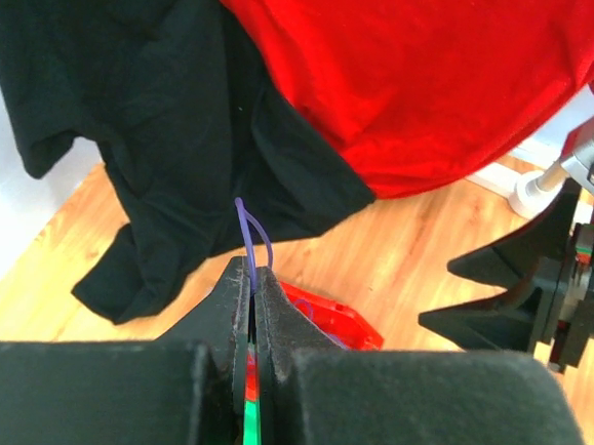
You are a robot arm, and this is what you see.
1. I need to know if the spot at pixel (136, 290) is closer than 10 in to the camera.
nope
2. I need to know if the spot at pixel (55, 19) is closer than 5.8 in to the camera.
nope
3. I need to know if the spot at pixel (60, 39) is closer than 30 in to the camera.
yep
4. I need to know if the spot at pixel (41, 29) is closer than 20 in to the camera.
yep
